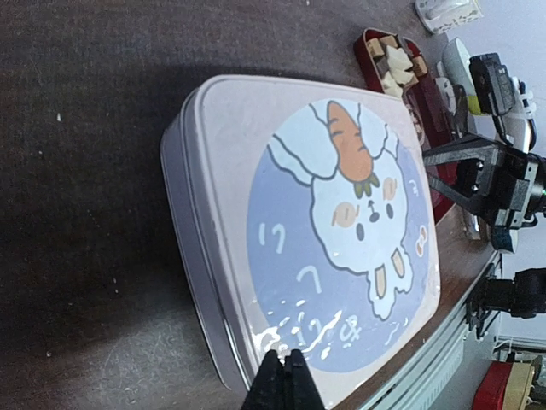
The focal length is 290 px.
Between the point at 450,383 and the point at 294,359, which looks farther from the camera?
the point at 450,383

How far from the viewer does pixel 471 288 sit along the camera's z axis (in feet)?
1.44

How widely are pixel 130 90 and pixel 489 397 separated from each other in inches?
32.86

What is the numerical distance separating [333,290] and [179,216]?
0.09 metres

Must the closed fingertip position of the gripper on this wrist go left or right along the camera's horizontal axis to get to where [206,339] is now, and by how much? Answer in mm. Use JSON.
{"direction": "left", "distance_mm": 45}

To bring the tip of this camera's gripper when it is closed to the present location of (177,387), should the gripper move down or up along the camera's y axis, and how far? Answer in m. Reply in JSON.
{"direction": "down", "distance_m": 0.052}

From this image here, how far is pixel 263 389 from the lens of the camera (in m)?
0.07

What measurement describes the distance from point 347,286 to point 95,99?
173mm

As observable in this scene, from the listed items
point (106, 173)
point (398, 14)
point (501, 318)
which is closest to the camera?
point (106, 173)

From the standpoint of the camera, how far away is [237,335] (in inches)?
4.44

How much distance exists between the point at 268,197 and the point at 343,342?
8.6 cm

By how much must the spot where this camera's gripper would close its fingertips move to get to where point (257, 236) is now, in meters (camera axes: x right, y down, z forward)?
(-0.011, -0.044, 0.026)

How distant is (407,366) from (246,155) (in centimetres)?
32.1

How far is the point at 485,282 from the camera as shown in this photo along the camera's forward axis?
0.46 meters

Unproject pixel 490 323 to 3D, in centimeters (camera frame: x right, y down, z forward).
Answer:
(45.8, 23.9, 48.0)

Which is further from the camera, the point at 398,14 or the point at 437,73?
the point at 437,73

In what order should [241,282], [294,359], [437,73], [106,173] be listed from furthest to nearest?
[437,73]
[106,173]
[241,282]
[294,359]

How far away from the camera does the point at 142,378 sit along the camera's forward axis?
133 millimetres

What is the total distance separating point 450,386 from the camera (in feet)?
1.24

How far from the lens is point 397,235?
0.567 feet

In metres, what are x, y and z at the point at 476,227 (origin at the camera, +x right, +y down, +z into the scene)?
(0.331, 0.024, 0.407)

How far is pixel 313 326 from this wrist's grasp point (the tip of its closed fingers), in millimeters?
40

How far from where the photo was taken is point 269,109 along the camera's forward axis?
127 mm

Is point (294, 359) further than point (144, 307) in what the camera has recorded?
No

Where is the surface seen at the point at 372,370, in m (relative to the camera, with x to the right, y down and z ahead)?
(0.058, 0.099, 0.157)

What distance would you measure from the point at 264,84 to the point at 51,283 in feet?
0.48

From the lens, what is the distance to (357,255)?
0.15 meters
